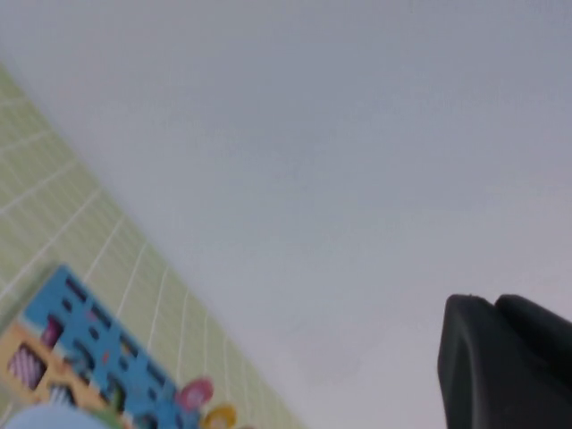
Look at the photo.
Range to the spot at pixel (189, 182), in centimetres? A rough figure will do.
approximately 74 centimetres
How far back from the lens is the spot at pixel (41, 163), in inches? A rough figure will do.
approximately 23 inches
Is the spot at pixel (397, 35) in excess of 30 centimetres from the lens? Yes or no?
yes
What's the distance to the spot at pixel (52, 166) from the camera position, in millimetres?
approximately 614 millimetres
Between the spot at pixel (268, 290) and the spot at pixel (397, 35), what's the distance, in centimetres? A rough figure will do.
approximately 39 centimetres
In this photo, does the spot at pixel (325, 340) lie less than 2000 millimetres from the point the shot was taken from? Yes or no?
yes
